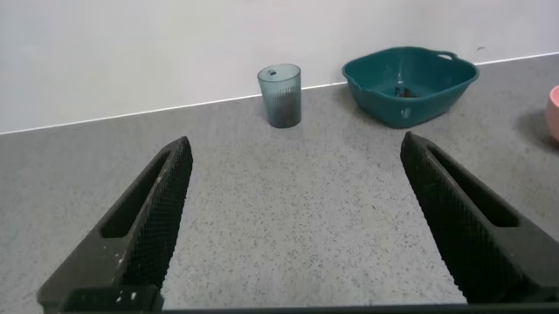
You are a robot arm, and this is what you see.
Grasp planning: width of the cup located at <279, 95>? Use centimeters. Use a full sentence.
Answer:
For the cup located at <279, 95>, the width is 7.5 centimeters.
